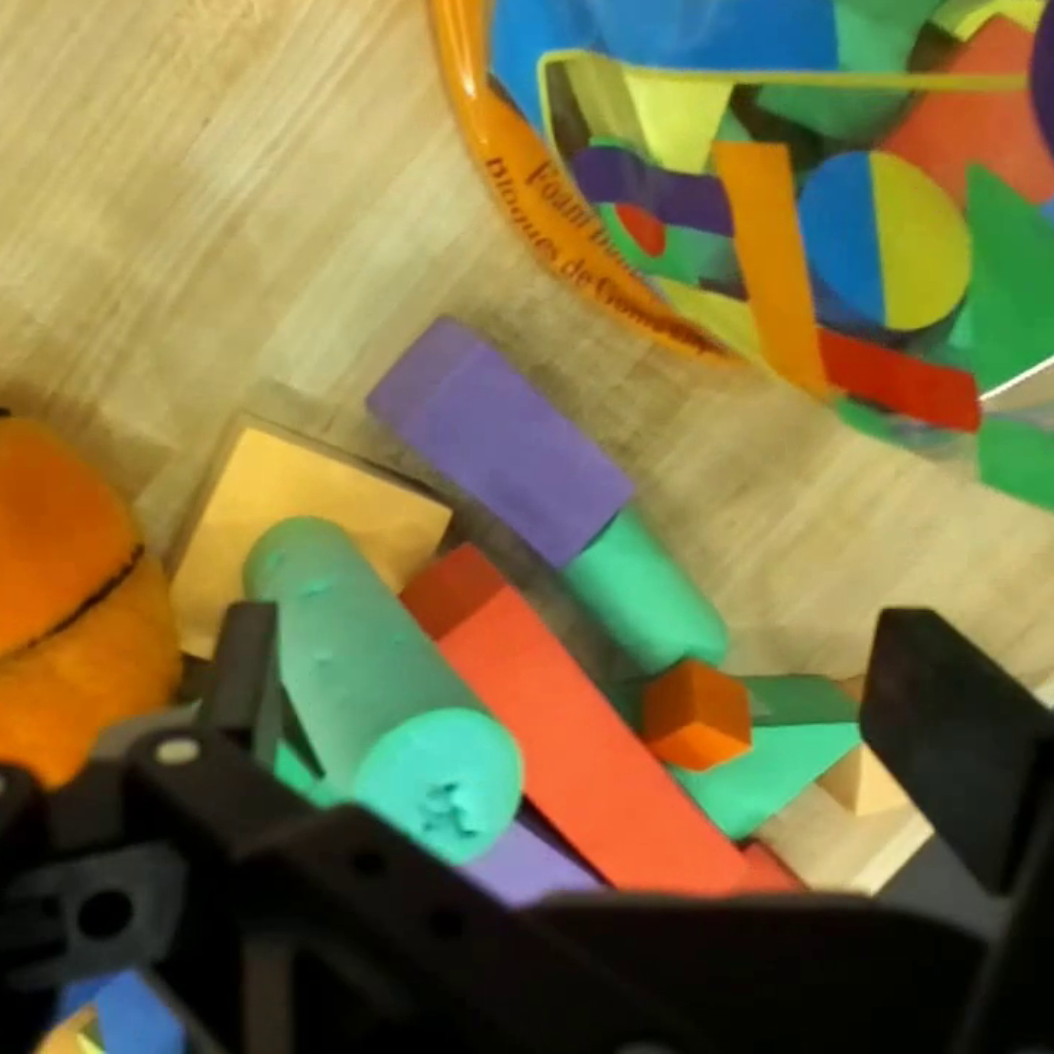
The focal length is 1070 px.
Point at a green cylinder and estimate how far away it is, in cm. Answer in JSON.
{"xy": [379, 682], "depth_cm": 23.5}
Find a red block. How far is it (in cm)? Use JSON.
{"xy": [577, 732], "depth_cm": 32.3}
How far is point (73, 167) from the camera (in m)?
0.305
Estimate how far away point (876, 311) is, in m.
0.233
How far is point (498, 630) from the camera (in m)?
0.307
